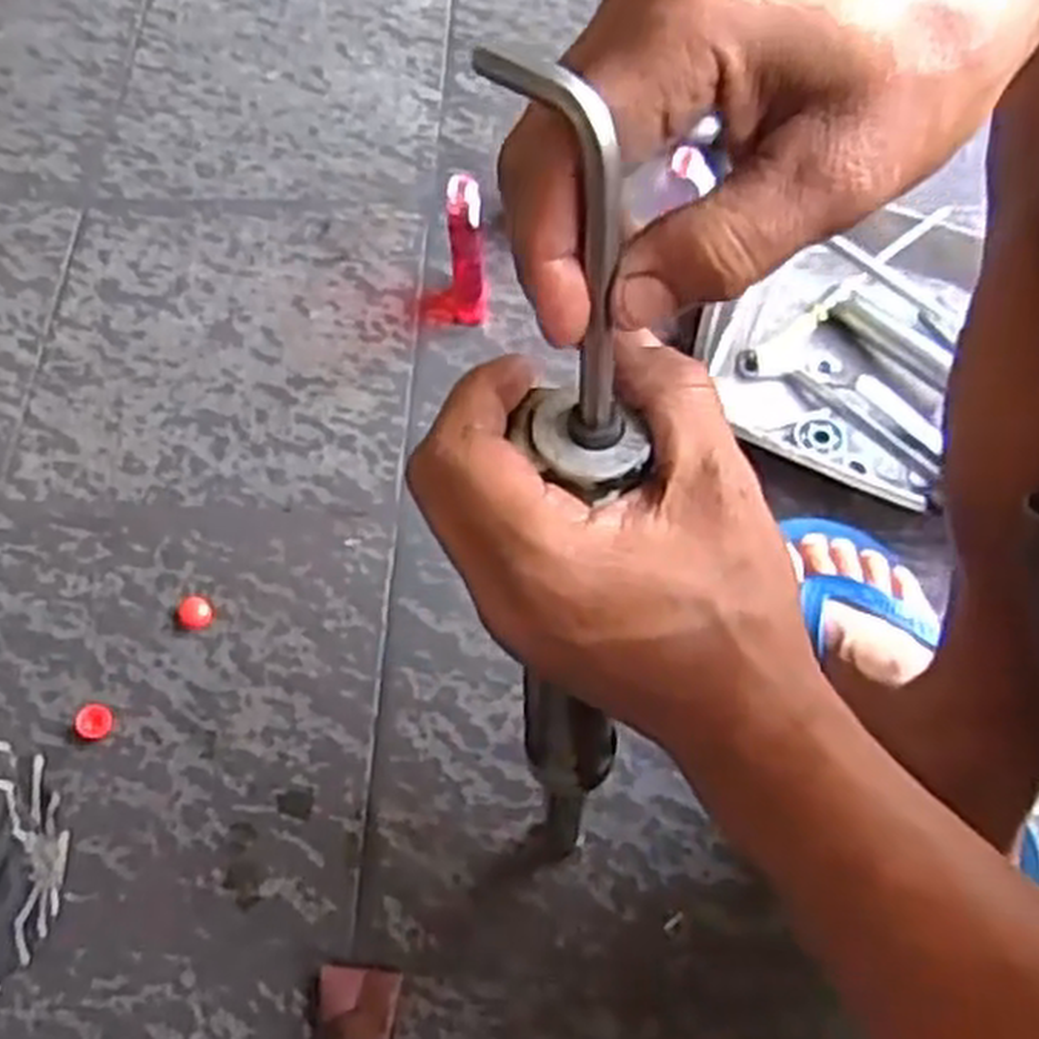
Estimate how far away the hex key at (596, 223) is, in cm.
26.7
